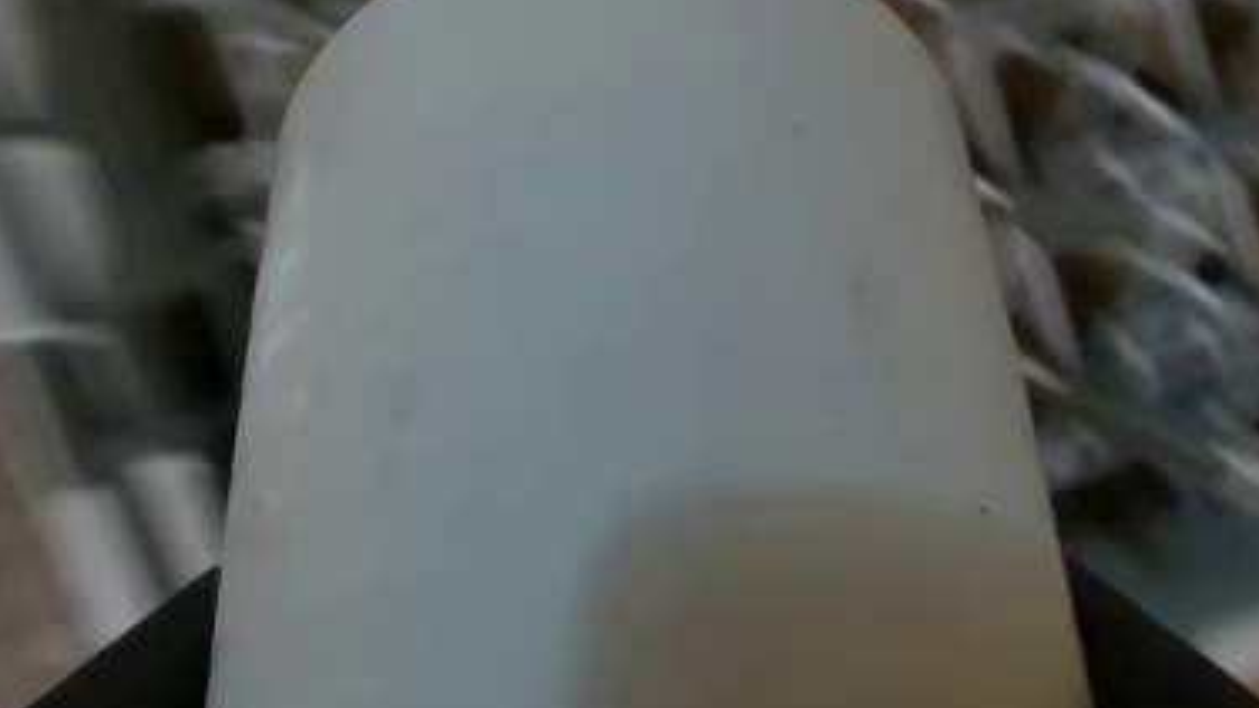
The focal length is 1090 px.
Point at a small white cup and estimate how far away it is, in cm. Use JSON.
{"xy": [616, 330], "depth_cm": 7.1}
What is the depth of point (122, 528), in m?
0.20
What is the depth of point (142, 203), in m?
0.25
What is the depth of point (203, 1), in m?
0.28
